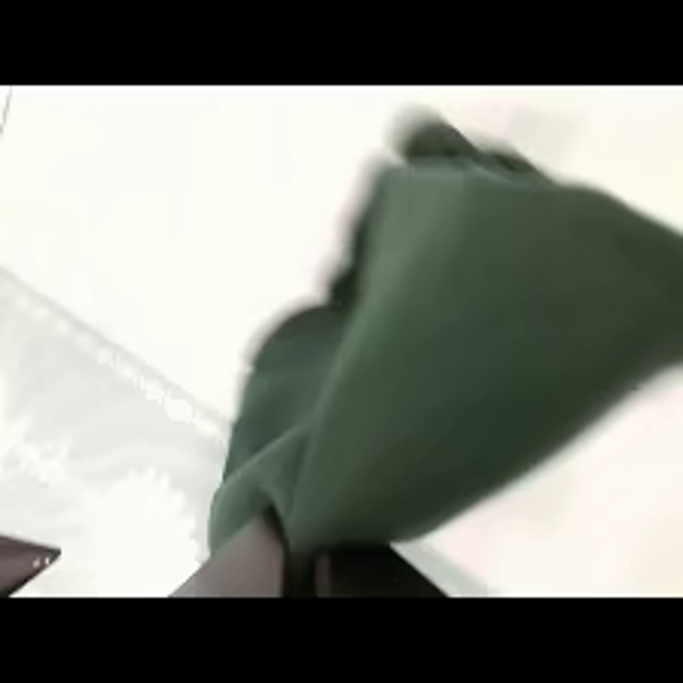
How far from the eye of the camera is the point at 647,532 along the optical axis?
0.338 m

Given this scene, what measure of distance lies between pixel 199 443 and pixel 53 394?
19.9 centimetres

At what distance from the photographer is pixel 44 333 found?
66.2cm

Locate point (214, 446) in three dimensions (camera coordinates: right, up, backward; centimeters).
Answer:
(-6.0, -5.0, -51.7)

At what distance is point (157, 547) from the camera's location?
55.7 cm

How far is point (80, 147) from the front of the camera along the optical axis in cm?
63.1

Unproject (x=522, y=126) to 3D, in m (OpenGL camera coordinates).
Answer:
(0.122, 0.136, -0.377)

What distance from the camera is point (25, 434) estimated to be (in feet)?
2.223

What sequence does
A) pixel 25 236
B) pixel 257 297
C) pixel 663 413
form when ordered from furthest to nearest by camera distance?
pixel 25 236 > pixel 257 297 > pixel 663 413

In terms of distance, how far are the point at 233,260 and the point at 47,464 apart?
0.288m

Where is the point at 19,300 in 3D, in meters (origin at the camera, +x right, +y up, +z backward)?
(-0.272, 0.078, -0.688)

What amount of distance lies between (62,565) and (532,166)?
1.682ft

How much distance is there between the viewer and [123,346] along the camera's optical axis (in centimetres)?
58.8

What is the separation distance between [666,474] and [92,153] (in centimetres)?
51.8

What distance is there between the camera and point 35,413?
26.27 inches

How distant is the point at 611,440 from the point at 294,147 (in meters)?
0.278

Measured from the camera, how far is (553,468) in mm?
364

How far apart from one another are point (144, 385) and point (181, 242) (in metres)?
0.119

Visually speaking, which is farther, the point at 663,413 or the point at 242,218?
the point at 242,218

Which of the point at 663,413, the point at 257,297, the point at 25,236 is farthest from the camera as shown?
the point at 25,236

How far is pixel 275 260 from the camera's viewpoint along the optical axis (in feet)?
1.593

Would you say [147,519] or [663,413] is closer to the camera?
[663,413]
